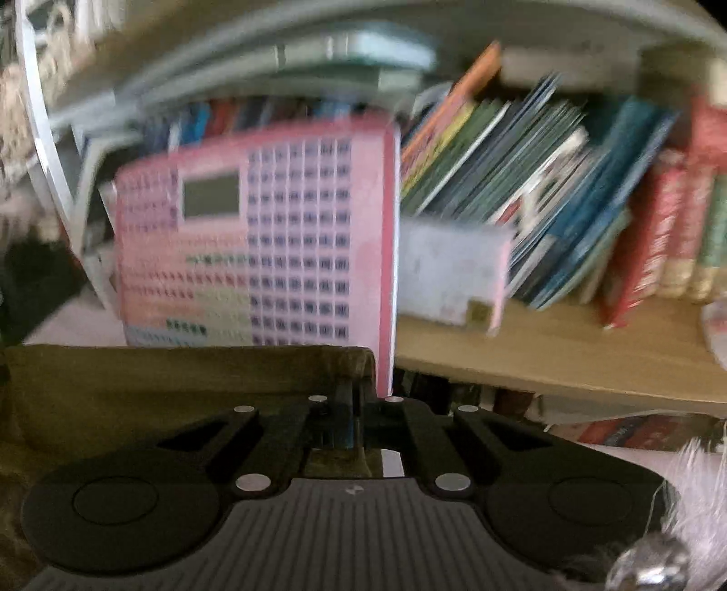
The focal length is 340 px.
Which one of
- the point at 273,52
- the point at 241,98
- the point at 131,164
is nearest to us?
the point at 273,52

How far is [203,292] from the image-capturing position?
26.7 centimetres

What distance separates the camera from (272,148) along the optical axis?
22.1 centimetres

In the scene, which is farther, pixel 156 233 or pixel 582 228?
pixel 156 233

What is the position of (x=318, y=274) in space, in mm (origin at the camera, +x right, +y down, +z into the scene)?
(-23, -20, 228)

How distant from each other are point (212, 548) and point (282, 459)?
0.03 metres

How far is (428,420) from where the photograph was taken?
84 millimetres

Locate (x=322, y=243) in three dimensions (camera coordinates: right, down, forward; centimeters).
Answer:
(-2.0, -4.0, 22.3)

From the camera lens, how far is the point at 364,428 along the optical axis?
9.5cm

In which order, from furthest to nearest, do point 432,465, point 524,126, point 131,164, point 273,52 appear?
1. point 131,164
2. point 524,126
3. point 273,52
4. point 432,465

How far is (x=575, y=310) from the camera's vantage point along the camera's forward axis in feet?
0.79

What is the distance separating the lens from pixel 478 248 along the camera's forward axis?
212mm

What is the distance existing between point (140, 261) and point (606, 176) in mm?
404

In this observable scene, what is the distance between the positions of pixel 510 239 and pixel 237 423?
19.6cm

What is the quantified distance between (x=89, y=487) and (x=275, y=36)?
33.8 centimetres

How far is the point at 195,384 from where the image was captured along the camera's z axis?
0.16m

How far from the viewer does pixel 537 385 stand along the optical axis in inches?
8.14

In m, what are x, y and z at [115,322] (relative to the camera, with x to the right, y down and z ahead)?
(-0.336, 0.025, 0.397)

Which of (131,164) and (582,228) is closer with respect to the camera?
(582,228)

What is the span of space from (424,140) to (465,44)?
96mm

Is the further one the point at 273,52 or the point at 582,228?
the point at 582,228

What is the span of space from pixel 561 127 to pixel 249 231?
22.9 centimetres

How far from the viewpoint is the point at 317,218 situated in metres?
0.22
